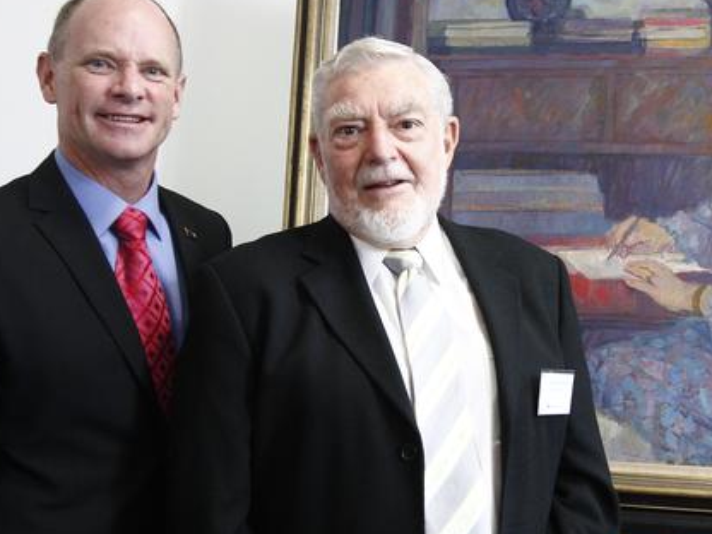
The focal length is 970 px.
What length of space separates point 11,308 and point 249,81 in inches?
59.8

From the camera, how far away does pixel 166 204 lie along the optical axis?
1864 mm

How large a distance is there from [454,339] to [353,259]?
21cm

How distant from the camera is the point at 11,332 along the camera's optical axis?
1.51m

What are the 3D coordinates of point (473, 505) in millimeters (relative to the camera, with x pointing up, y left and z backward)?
(-364, -179, -1476)

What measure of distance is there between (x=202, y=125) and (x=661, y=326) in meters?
1.47

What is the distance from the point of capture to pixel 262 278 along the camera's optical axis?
1.53m

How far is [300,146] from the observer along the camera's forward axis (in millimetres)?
2364

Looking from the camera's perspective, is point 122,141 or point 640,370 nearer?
point 122,141

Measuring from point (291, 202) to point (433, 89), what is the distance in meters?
0.84

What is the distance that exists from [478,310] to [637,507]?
81 cm

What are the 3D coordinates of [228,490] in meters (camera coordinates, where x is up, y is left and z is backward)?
(-0.33, 0.19, -1.45)

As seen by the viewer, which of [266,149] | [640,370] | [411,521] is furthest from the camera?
[266,149]

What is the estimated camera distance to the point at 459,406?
150 centimetres

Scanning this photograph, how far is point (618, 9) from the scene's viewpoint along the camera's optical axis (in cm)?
226

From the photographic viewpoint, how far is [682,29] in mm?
2227

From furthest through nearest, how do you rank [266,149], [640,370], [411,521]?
[266,149]
[640,370]
[411,521]

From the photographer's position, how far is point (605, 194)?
2.25 meters

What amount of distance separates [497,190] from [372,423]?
1018 millimetres

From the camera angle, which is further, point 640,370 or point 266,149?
point 266,149

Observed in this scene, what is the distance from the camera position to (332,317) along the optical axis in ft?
4.94

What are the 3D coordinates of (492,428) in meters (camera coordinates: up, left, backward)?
(-0.26, -0.22, -1.54)
